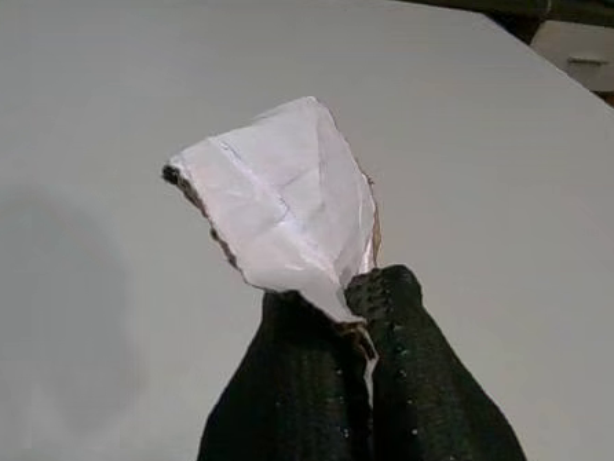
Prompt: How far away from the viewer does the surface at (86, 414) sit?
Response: 168 mm

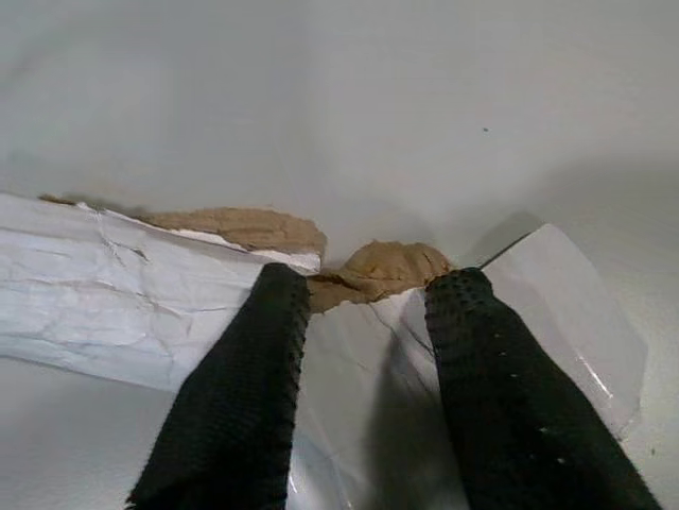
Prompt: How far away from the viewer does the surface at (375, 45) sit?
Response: 150 mm

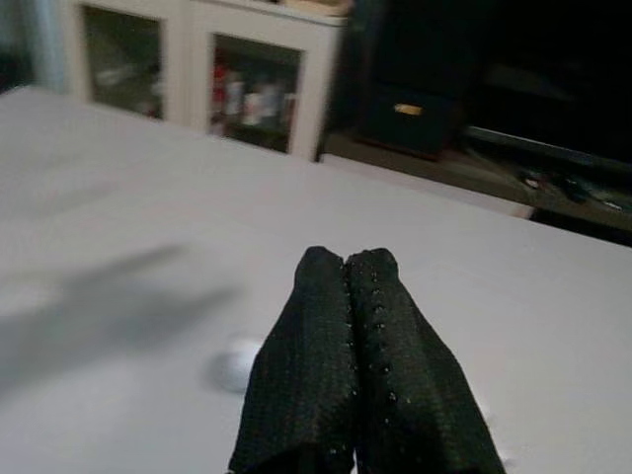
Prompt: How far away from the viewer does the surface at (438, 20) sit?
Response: 840 mm

